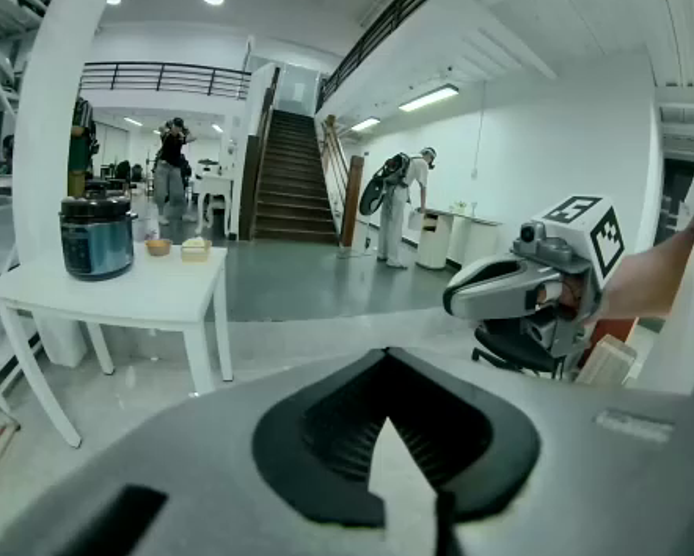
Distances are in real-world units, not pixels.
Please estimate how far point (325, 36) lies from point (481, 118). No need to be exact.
5.7 meters
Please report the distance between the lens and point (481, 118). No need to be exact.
2.3 meters
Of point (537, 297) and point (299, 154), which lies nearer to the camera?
Point (537, 297)
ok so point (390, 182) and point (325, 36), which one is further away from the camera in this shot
Point (325, 36)
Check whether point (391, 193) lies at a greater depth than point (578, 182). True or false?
True
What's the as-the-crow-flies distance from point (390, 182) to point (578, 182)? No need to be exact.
1.9 meters
